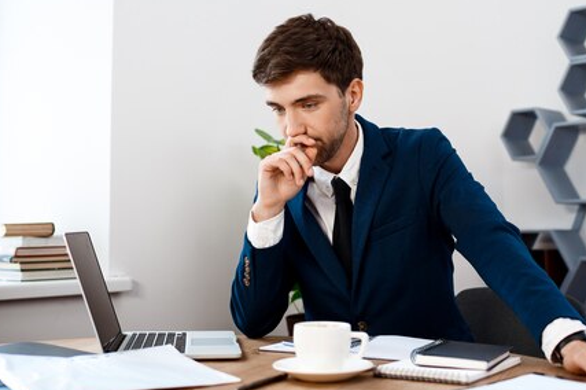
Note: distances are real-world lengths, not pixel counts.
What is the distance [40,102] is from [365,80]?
1332mm

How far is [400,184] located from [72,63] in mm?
1233

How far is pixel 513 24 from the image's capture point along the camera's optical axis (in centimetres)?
294

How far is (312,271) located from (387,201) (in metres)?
0.24

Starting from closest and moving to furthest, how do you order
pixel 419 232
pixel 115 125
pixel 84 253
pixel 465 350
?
pixel 465 350
pixel 84 253
pixel 419 232
pixel 115 125

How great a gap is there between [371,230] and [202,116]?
100 cm

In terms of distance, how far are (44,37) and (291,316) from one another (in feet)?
4.18

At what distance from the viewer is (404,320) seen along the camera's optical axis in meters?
1.74

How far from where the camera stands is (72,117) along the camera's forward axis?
7.80 ft

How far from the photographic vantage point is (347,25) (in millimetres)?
3098

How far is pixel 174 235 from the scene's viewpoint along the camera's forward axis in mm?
2403

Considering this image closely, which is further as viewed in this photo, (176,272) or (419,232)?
(176,272)

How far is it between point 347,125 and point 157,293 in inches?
36.4

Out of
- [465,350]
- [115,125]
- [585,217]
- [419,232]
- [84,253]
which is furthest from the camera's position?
[585,217]

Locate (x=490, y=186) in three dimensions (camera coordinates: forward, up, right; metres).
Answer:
(3.00, 0.04, 0.81)

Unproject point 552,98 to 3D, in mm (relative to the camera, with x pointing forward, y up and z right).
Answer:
(2854, 378, 1013)

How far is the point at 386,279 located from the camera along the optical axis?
1712 mm

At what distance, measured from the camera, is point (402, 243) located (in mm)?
1729

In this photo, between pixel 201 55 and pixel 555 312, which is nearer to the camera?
pixel 555 312

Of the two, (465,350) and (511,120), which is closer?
(465,350)

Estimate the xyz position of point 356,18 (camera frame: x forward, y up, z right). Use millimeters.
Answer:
(3107, 750, 269)

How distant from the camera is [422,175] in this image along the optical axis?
1764 mm

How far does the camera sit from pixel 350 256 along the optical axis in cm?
171
